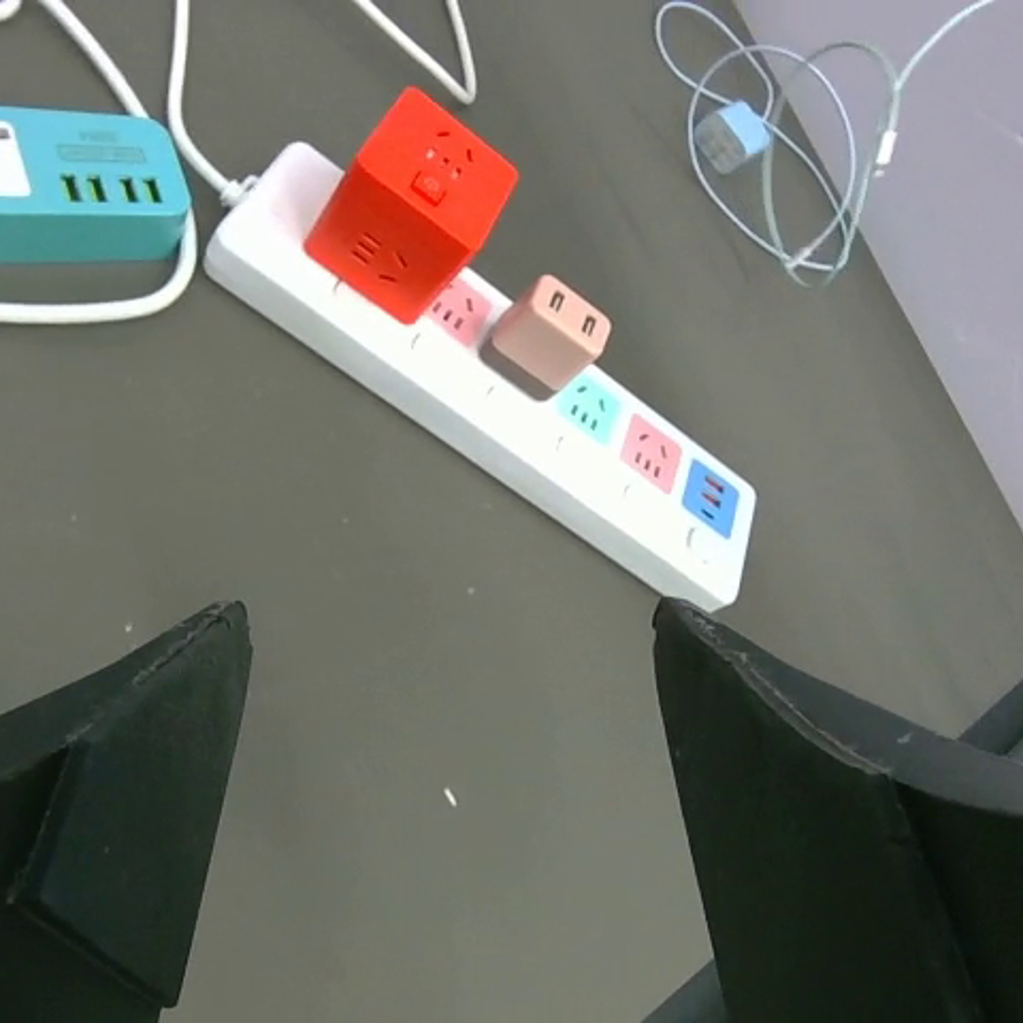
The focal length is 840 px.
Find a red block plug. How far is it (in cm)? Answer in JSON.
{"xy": [425, 190], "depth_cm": 32.3}
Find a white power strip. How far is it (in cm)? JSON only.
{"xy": [591, 457], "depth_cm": 40.3}
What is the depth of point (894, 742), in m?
0.083
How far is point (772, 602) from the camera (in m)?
0.476
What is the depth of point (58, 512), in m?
0.303
